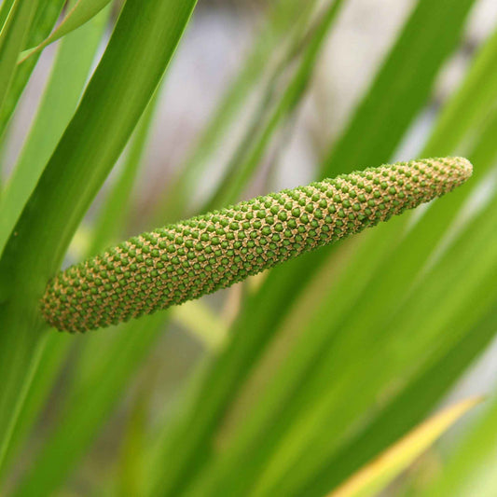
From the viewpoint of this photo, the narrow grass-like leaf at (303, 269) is 202 millimeters away.
